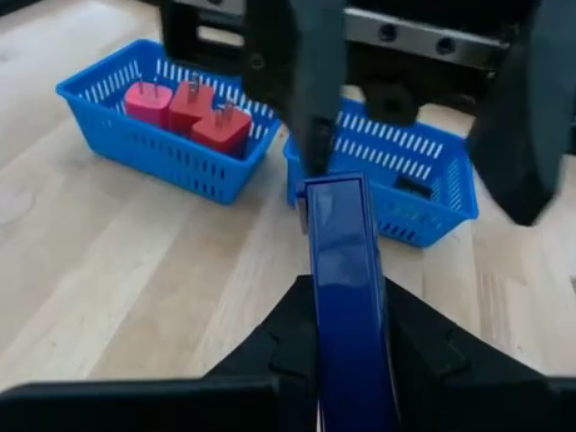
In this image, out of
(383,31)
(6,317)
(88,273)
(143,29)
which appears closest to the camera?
(383,31)

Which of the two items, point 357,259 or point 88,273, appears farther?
point 88,273

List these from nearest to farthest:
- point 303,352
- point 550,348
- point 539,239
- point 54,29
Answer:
1. point 303,352
2. point 550,348
3. point 539,239
4. point 54,29

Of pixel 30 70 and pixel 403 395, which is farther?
pixel 30 70

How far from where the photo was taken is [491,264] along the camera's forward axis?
0.343 meters

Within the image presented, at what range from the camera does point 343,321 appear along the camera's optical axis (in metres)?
0.078

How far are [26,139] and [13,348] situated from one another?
18.2 cm

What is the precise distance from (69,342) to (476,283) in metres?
0.292

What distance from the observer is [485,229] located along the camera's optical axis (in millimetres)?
374

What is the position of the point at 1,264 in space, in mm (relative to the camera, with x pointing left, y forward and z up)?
(176, 254, -30)

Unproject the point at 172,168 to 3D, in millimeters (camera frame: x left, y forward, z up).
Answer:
(87, 310, 36)

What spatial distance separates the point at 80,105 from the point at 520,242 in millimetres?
388

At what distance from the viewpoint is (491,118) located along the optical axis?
108mm

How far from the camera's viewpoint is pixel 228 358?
0.065 meters

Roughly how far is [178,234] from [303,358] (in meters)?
0.248

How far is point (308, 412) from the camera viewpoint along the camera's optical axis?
2.57 inches

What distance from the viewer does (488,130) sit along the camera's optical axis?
107 mm

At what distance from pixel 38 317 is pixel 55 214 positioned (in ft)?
0.263

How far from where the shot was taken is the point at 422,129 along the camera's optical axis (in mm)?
371

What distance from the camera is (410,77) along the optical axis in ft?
0.490

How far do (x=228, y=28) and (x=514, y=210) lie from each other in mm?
121

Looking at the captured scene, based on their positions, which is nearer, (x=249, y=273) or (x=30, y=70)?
(x=249, y=273)

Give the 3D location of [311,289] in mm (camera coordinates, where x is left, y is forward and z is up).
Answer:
(-5, 93, -17)
